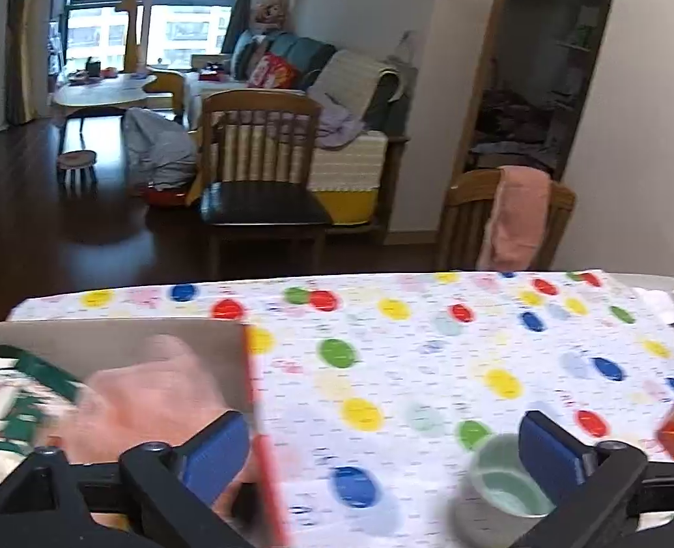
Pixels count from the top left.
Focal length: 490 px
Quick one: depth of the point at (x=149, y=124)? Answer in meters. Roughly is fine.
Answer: 2.3
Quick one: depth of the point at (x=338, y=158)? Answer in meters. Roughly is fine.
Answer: 2.0
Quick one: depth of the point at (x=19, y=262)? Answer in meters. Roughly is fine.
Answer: 1.9
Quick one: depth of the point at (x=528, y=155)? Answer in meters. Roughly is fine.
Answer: 3.3
